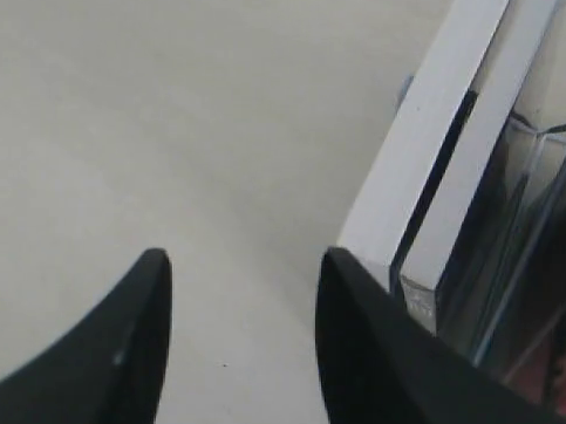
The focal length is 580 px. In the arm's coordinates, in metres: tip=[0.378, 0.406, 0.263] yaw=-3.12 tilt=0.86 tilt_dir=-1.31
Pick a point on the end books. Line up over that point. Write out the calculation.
End books: at (462, 79)
Spot straight below the gripper: (358, 382)
Offset right in the image ≈ 0.059 m
Offset up in the image ≈ 0.080 m
Image right, in the arm's axes = (cos(yaw), sin(yaw)) = (cos(-3.12), sin(-3.12)) = (-1.000, -0.022)
Image up, in the arm's axes = (-sin(yaw), cos(yaw)) = (0.022, -1.000)
Move = offset right × image right + offset up × image up = 0.059 × (-1.000, -0.022) + 0.080 × (0.022, -1.000) = (-0.057, -0.081) m
Target = tip + move = (0.378, 0.406) + (-0.057, -0.081) = (0.321, 0.325) m
Distance to move = √((-0.057)² + (-0.081)²) = 0.099 m
Lined up before moving (within 0.02 m)? 0.099 ≥ 0.02, so no
